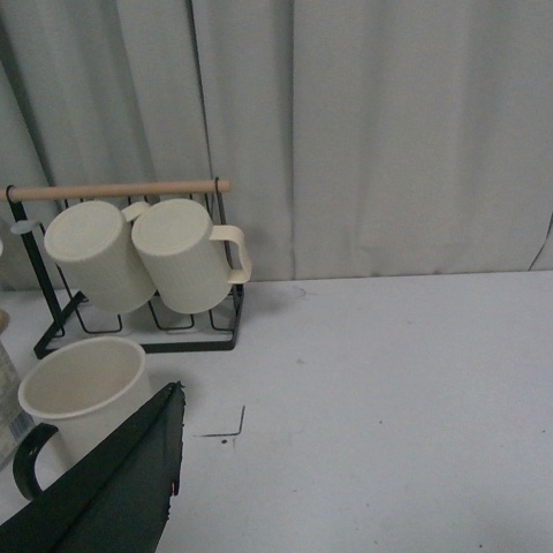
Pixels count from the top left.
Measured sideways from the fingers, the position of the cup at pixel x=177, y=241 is 13.5 cm to the left.
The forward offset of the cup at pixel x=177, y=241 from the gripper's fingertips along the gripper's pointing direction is 30.6 cm.
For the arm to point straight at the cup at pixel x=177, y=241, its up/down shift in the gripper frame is 10.8 cm down.
